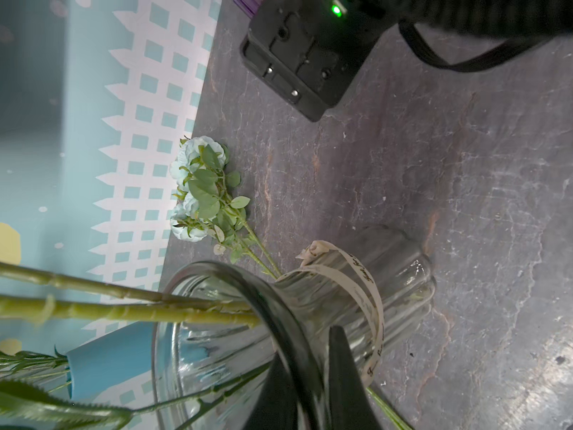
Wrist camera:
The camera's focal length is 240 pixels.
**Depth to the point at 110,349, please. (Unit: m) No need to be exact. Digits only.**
0.46

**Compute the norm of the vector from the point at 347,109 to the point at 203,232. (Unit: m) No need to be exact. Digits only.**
0.37

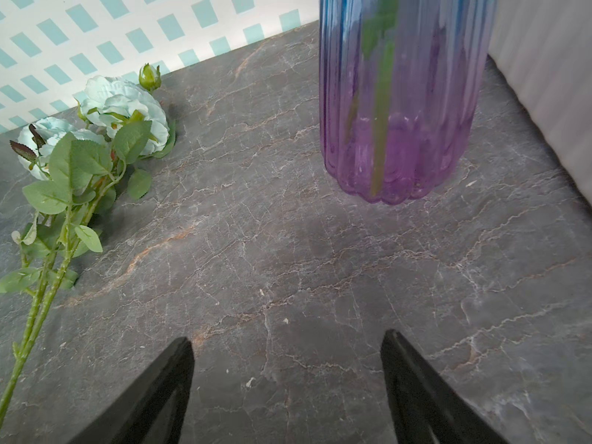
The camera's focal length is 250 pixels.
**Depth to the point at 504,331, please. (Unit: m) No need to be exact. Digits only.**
0.16

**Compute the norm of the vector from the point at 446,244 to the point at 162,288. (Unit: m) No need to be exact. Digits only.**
0.25

